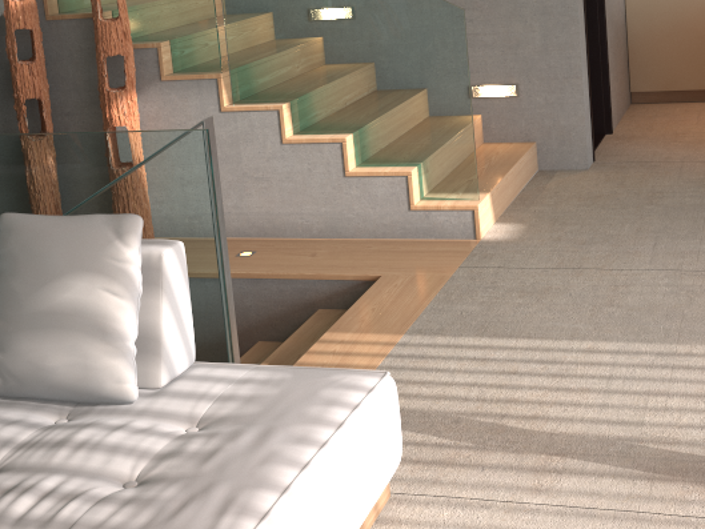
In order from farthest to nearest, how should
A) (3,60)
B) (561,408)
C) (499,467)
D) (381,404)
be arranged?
(3,60), (561,408), (499,467), (381,404)

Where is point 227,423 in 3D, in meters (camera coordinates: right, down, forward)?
(-0.31, 0.39, 3.06)

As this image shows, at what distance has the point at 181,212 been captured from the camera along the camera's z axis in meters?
3.86

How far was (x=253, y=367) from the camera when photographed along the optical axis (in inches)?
135

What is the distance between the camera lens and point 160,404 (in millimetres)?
3207

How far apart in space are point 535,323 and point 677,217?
1.53 meters

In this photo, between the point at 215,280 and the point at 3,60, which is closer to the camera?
the point at 215,280

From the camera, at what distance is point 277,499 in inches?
104

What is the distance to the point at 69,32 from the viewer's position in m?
6.15

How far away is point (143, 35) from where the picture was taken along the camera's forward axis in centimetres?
610

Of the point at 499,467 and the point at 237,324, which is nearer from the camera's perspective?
the point at 499,467

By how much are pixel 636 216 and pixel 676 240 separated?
461mm

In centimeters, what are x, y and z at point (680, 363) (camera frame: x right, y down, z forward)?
(112, 33, 409)

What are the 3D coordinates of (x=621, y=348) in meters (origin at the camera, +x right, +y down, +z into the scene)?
(0.96, 0.30, 4.27)

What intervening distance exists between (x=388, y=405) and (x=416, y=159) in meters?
2.71

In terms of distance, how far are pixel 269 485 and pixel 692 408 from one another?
164cm

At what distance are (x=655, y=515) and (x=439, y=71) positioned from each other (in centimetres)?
292

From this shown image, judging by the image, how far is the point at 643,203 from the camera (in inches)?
239

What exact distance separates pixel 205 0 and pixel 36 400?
3.10 m

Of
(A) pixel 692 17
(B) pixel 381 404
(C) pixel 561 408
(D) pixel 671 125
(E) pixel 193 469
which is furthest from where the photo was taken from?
(A) pixel 692 17

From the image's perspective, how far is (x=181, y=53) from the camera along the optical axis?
6063 millimetres

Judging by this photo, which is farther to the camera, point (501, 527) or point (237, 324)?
point (237, 324)

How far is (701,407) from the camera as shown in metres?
3.76
